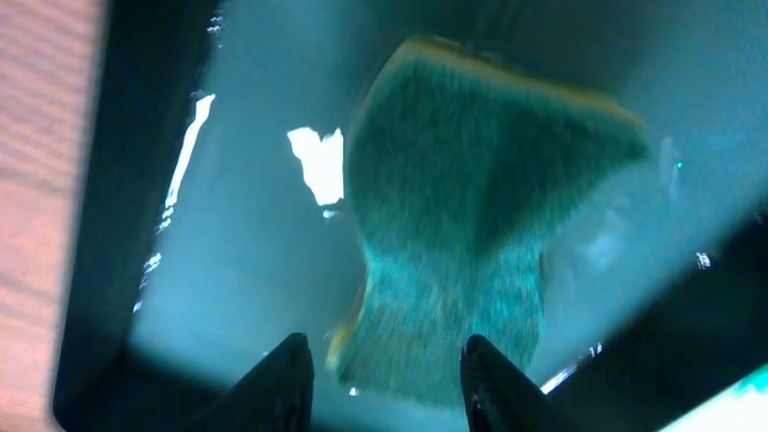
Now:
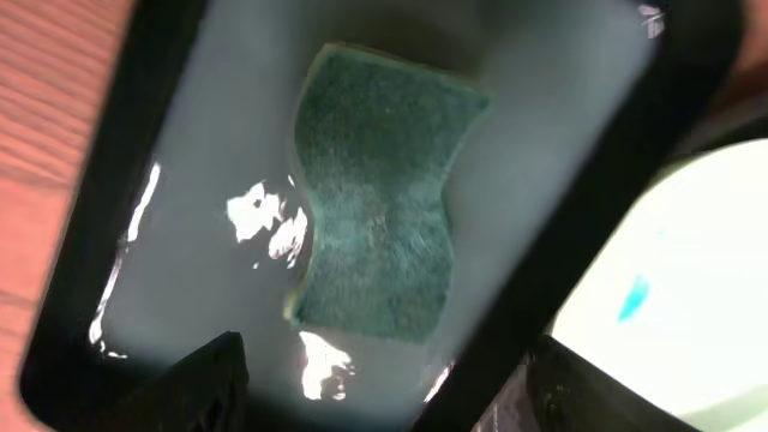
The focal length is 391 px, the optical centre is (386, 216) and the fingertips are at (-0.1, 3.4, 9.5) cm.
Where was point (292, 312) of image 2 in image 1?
[336, 367]
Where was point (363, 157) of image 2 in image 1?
[441, 217]
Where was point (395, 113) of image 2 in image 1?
[497, 164]
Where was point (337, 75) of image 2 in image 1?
[415, 104]
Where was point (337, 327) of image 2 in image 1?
[388, 392]
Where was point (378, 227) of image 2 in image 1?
[451, 298]
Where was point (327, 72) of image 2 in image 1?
[398, 99]
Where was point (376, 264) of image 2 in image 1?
[442, 338]
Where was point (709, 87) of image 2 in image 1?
out of view
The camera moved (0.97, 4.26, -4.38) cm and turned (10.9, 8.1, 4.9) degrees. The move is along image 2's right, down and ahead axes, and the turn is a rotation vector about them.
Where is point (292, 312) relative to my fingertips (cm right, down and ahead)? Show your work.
In image 1: (336, 367)
Lens distortion: small
Without the rotation = (336, 367) rotated by (-10.9, -8.1, -4.9) degrees = (289, 473)
Parallax in y = 473 - 312 = 161 px
Pixels from centre = 473 - 216 = 257 px
Depth = (focal length * move down - pixels from centre * move ahead) / parallax = (391 * 4.26 - 257 * (-4.38)) / 161 = (1665.66 - (-1125.66)) / 161 = 2791.32 / 161 = 17.3 cm
Right of the camera = (x - centre x) * depth / focal length = (292 - 386) * 17.3 / 391 = -4.2 cm
Down from the camera = (y - centre y) * depth / focal length = (312 - 216) * 17.3 / 391 = 4.2 cm
From the fingertips = (right, down, depth) - fingertips = (-4.2, 4.2, 17.3) - (-0.1, 3.4, 9.5) = (-4.1, 0.8, 7.8) cm
Between the fingers? no
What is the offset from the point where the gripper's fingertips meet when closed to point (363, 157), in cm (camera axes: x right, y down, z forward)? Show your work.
In image 1: (441, 217)
Lens distortion: small
Without the rotation = (441, 217) rotated by (-10.9, -8.1, -4.9) degrees = (389, 290)
Parallax in y = 290 - 157 = 133 px
Pixels from centre = 290 - 216 = 74 px
Depth = (focal length * move down - pixels from centre * move ahead) / parallax = (391 * 4.26 - 74 * (-4.38)) / 133 = (1665.66 - (-324.12)) / 133 = 1989.78 / 133 = 15.0 cm
Right of the camera = (x - centre x) * depth / focal length = (363 - 386) * 15.0 / 391 = -0.9 cm
Down from the camera = (y - centre y) * depth / focal length = (157 - 216) * 15.0 / 391 = -2.3 cm
From the fingertips = (right, down, depth) - fingertips = (-0.9, -2.3, 15.0) - (-0.1, 3.4, 9.5) = (-0.8, -5.7, 5.5) cm
Between the fingers? no
